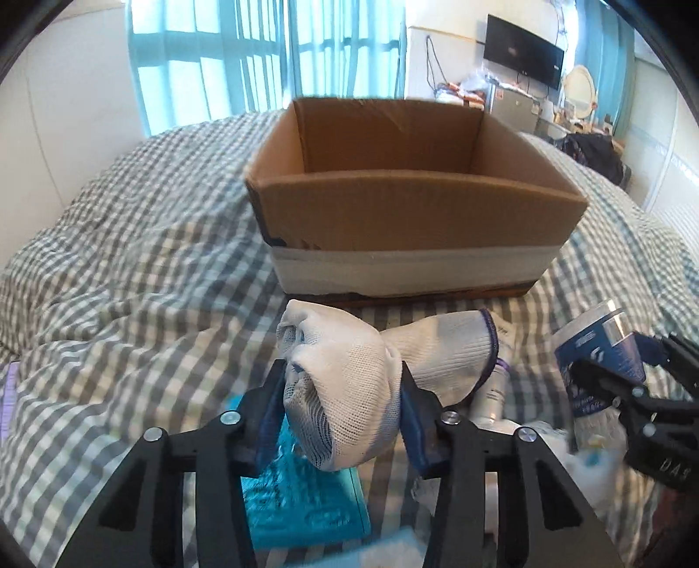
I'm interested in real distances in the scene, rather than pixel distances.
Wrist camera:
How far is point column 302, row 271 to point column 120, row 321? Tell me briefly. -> ~16.9 cm
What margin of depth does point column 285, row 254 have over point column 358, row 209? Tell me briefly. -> Close to 2.4 cm.
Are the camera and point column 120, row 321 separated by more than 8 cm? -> Yes
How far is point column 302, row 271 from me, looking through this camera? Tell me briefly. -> Estimated at 15.8 cm.
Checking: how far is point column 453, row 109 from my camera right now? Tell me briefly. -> Estimated at 21.8 cm.
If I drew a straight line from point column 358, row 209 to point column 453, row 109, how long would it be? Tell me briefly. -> Around 22.1 cm.
